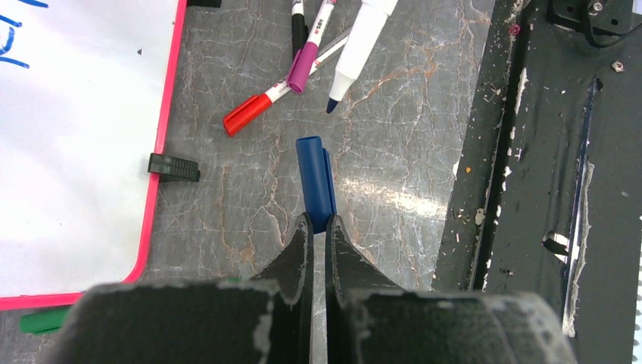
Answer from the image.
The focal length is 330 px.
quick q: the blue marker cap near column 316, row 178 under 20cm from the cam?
Yes
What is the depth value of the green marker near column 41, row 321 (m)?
About 0.212m
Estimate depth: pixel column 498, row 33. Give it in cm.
About 30.8cm
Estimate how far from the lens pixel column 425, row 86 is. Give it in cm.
About 27.2cm
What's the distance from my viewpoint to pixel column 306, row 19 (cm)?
About 27.7cm
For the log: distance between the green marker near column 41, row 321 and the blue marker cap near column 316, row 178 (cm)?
About 21.7cm
